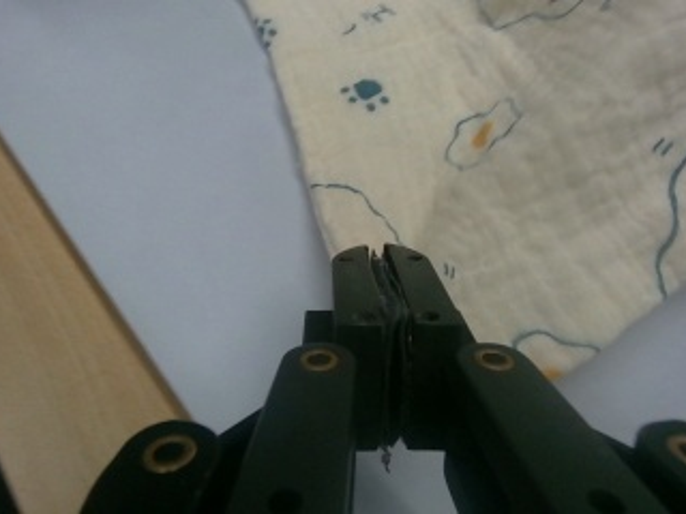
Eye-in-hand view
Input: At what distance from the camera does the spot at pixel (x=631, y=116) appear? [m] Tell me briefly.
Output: Maybe 0.146m.
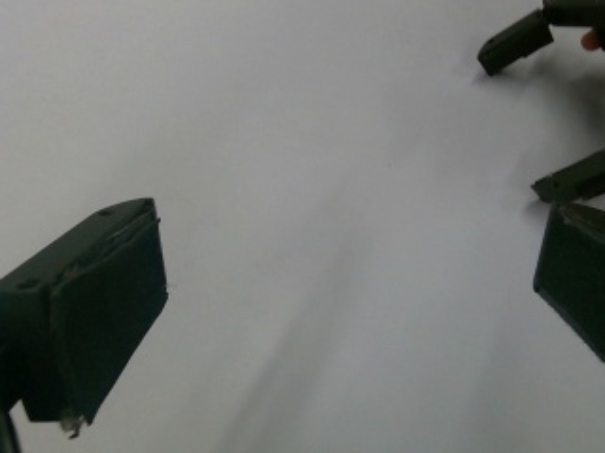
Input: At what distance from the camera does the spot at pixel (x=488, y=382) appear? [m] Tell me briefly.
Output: Maybe 0.180m.
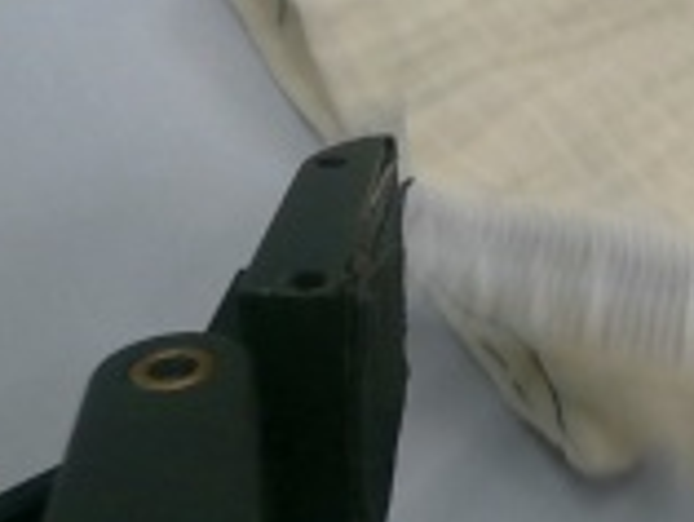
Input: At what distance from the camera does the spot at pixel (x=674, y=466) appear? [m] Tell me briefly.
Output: Maybe 0.145m.
